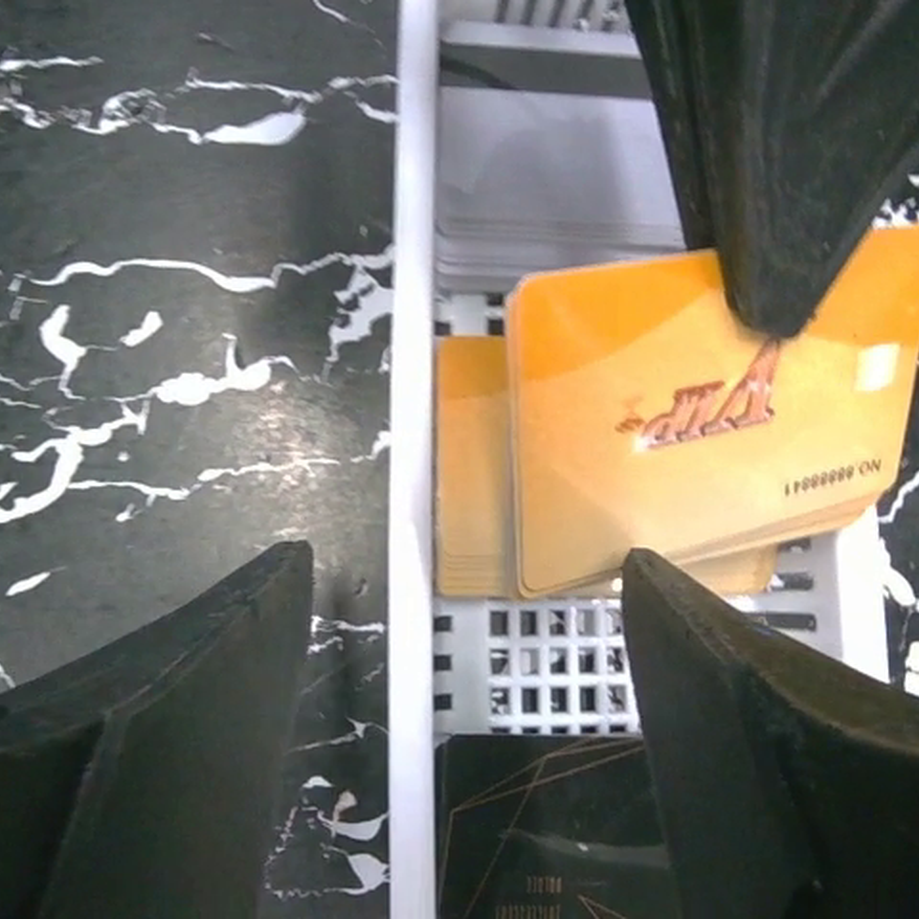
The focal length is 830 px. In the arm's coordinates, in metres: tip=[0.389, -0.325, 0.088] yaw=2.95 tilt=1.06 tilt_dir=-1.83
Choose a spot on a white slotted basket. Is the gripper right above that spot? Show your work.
White slotted basket: at (504, 665)
Going straight down, the gripper lands at: (439, 577)
Gap right in the image ≈ 0.019 m
Gap up in the image ≈ -0.022 m
Image right, in the arm's axes = (cos(yaw), sin(yaw)) = (cos(2.95), sin(2.95)) = (-0.982, 0.190)
Image up, in the arm's axes = (-sin(yaw), cos(yaw)) = (-0.190, -0.982)
Move = gap right * image right + gap up * image up = 0.019 * (-0.982, 0.190) + (-0.022) * (-0.190, -0.982) = (-0.014, 0.025) m
Target = tip + move = (0.389, -0.325) + (-0.014, 0.025) = (0.375, -0.300) m
Distance to move = sqrt((-0.014)^2 + 0.025^2) = 0.029 m
Lined up (within 0.02 m)? 0.029 >= 0.02, so no
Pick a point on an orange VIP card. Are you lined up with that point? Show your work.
Orange VIP card: at (707, 435)
Going straight down, the gripper lands at: (439, 577)
Gap right in the image ≈ 0.042 m
Gap up in the image ≈ 0.021 m
Image right, in the arm's axes = (cos(yaw), sin(yaw)) = (cos(2.95), sin(2.95)) = (-0.982, 0.190)
Image up, in the arm's axes = (-sin(yaw), cos(yaw)) = (-0.190, -0.982)
Move = gap right * image right + gap up * image up = 0.042 * (-0.982, 0.190) + 0.021 * (-0.190, -0.982) = (-0.045, -0.013) m
Target = tip + move = (0.389, -0.325) + (-0.045, -0.013) = (0.344, -0.338) m
Distance to move = sqrt((-0.045)^2 + (-0.013)^2) = 0.047 m
Lined up (within 0.02 m)? 0.047 >= 0.02, so no
